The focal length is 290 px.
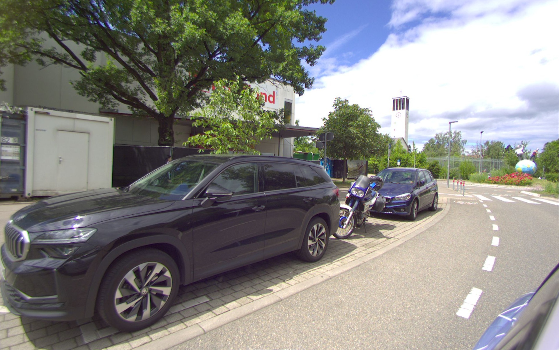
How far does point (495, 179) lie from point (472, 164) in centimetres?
2112

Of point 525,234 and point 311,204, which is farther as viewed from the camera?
point 525,234

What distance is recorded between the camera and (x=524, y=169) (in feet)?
108

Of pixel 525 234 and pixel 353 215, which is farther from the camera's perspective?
pixel 525 234

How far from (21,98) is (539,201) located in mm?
30163

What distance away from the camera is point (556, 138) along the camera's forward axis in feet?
186

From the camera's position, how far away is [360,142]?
69.8ft

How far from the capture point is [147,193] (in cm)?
323

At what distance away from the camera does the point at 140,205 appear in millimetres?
2778

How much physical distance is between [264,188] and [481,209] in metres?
10.9

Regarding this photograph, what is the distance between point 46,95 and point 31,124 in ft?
41.4

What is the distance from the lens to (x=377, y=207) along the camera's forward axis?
285 inches

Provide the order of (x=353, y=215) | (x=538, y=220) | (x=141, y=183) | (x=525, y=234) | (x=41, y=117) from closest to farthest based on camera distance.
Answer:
(x=141, y=183), (x=353, y=215), (x=525, y=234), (x=538, y=220), (x=41, y=117)

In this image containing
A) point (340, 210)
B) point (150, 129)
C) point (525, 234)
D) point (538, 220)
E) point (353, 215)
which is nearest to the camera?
point (340, 210)

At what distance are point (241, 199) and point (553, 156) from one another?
69676 millimetres

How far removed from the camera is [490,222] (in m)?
8.52

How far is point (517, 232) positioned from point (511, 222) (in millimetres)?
1784

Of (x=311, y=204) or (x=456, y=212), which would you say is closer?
(x=311, y=204)

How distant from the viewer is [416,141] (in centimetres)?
5491

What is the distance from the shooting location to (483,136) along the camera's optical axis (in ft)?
161

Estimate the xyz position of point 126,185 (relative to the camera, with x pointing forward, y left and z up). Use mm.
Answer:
(3992, 2064, -180)

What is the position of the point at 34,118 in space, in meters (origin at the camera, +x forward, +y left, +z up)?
(9.44, 7.87, 1.68)

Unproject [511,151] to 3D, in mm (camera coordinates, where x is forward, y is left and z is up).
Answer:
(49313, -40142, 3254)
